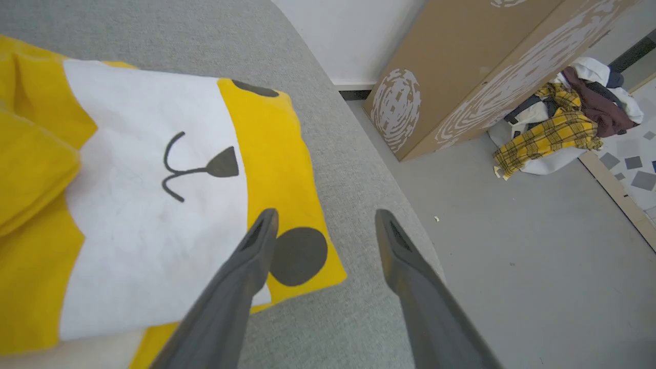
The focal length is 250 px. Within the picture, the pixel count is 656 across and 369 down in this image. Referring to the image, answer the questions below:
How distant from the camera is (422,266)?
72 millimetres

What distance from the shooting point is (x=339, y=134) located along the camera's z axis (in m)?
0.241

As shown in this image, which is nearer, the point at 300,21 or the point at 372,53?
the point at 300,21

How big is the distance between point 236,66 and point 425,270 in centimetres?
24.0

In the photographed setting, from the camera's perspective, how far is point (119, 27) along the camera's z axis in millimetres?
211

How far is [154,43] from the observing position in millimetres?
214

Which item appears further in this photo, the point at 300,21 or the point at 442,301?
the point at 300,21

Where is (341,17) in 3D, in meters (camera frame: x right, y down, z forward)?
(0.038, -0.412, 0.613)

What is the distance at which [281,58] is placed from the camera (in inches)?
10.53

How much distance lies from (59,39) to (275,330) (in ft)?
0.871

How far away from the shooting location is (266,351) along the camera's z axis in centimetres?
13.5

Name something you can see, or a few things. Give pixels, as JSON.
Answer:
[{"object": "garment", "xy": [154, 205]}, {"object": "brown cardboard box", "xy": [462, 66]}]

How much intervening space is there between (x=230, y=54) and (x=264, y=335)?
242mm

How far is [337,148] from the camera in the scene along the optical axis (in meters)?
0.231

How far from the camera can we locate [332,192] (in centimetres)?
20.4

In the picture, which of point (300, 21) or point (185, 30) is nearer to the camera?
point (185, 30)

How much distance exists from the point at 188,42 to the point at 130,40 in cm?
4.6

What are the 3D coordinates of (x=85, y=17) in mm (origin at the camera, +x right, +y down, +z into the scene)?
(-208, -144, 204)
